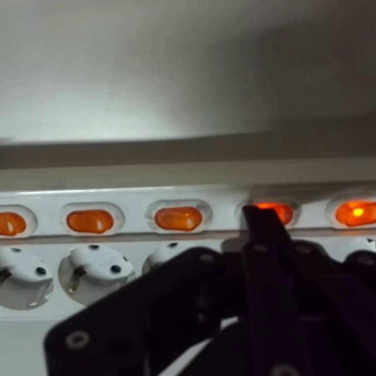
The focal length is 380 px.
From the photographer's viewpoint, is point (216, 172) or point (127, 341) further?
point (216, 172)

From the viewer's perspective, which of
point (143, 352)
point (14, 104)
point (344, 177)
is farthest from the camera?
point (14, 104)

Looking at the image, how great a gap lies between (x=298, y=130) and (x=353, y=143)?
0.030 metres

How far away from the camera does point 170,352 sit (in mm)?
108

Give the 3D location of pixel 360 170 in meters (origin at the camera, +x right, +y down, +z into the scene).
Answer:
(0.082, -0.008, 0.182)

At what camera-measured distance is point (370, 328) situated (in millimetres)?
83

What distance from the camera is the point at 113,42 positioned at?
0.597 ft

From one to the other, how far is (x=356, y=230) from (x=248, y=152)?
6.5cm

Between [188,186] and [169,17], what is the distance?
0.078 metres

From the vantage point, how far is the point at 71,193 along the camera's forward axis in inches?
6.95

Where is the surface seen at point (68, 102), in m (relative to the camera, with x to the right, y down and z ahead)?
(-0.060, -0.043, 0.195)

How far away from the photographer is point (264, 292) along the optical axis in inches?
3.79

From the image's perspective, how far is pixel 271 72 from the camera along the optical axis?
7.32 inches

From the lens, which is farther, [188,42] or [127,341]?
[188,42]

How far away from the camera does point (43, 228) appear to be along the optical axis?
0.185 metres

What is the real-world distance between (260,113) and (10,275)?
0.162m

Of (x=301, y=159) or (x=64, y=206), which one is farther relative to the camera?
(x=301, y=159)

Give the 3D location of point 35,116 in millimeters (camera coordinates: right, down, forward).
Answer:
(-78, -37, 198)

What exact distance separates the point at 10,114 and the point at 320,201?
16.0 centimetres

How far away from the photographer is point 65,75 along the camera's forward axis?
7.45 inches

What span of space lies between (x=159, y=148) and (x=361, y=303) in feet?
0.440

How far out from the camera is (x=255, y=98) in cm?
19.1

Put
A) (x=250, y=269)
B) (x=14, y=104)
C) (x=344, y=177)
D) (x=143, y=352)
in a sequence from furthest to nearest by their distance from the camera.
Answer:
(x=14, y=104) > (x=344, y=177) > (x=250, y=269) > (x=143, y=352)
